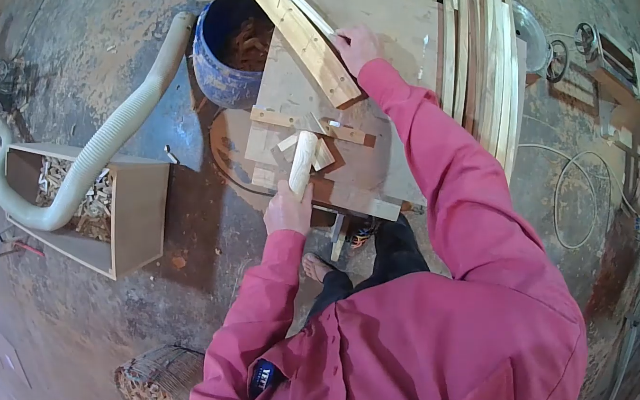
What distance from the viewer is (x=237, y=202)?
149.8 cm

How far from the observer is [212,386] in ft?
0.955

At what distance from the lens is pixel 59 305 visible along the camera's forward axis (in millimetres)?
1797

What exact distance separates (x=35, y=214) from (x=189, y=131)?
0.955m

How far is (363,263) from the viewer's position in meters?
1.494

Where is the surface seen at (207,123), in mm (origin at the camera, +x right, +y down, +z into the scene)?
(-598, -417, 1455)

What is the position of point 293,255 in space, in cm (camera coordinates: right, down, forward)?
(-4.8, 10.2, 53.4)

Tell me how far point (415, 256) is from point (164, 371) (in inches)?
58.72

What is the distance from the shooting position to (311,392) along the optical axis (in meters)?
0.269

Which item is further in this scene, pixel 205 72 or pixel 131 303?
pixel 131 303

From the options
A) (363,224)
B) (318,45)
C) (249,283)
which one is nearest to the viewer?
(249,283)

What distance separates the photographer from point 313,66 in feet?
1.872

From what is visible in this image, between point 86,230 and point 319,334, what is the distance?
5.416ft

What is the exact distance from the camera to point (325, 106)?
0.593m

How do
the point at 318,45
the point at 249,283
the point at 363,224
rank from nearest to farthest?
the point at 249,283, the point at 318,45, the point at 363,224

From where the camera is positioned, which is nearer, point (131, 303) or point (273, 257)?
point (273, 257)

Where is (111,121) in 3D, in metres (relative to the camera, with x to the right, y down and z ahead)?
(-0.867, -0.340, 0.968)

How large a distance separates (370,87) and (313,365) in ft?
1.480

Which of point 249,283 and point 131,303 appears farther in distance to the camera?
point 131,303

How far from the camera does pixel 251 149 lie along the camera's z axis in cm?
62.1

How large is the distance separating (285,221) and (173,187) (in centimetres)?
123.6

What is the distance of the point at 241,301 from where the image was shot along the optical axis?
45.3 cm

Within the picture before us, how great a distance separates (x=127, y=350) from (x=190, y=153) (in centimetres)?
165.1
